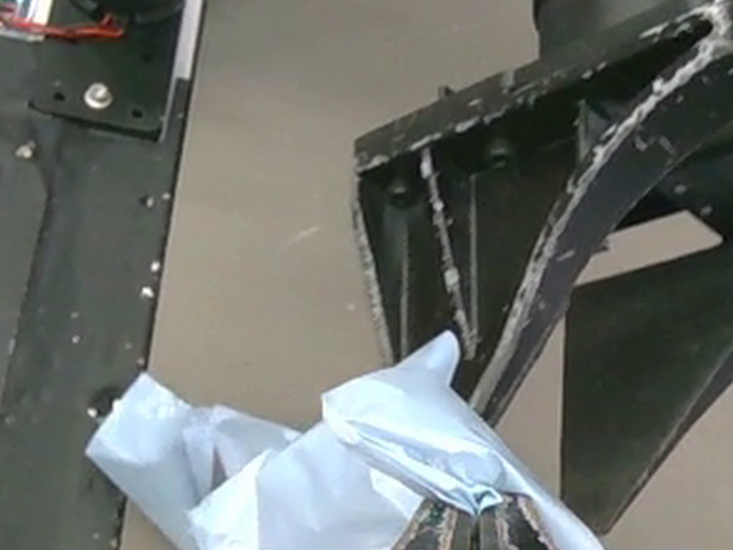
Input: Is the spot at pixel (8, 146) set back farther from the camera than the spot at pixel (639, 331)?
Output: yes
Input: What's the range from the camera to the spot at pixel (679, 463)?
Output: The spot at pixel (679, 463) sits about 56.0 cm away.
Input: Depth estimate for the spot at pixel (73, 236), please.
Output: Its depth is about 53.6 cm.
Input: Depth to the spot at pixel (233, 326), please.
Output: About 53.6 cm.
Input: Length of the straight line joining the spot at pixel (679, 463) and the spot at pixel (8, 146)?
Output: It's about 41.1 cm.
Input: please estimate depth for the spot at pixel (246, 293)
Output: Its depth is about 54.7 cm.
